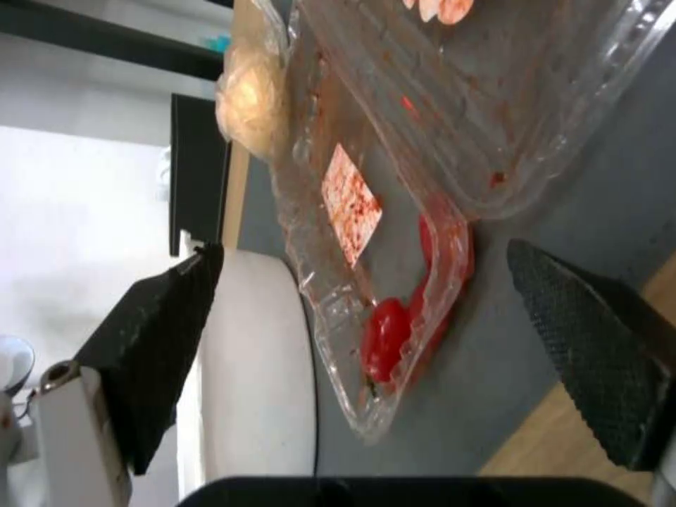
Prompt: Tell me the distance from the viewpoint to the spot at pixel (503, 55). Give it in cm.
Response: 13.4

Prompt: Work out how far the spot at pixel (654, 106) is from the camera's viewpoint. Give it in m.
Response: 0.096

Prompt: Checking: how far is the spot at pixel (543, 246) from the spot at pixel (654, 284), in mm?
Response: 32

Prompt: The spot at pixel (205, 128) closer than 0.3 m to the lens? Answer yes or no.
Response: No.

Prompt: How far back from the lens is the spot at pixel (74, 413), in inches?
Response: 2.5

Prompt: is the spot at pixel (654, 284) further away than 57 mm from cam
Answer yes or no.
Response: Yes.

